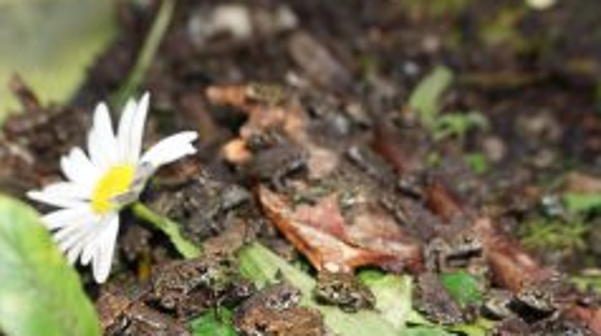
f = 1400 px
> Depth of the thin stick @ x=147, y=51 from the viewer?
A: 12.3 centimetres
B: 48.3 centimetres
C: 6.2 centimetres
D: 24.3 centimetres
D
> Depth of the white daisy petal @ x=104, y=248 from the viewer?
A: 9.2 centimetres
B: 4.9 centimetres
C: 17.0 centimetres
D: 2.7 centimetres
C
> Depth of the daisy flower from the viewer?
A: 6.7 centimetres
B: 17.9 centimetres
C: 29.3 centimetres
D: 10.9 centimetres
B
> Depth of pixel x=236, y=274 from the viewer?
A: 32.0 centimetres
B: 17.3 centimetres
C: 109.2 centimetres
D: 59.1 centimetres
B
> Depth of pixel x=104, y=203 from the viewer?
A: 147.1 centimetres
B: 72.4 centimetres
C: 35.7 centimetres
D: 17.6 centimetres
D
